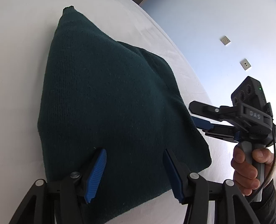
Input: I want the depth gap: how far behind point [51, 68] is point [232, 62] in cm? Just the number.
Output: 82.8
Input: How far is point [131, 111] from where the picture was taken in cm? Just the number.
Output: 14.6
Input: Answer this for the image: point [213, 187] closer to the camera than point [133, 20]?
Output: yes
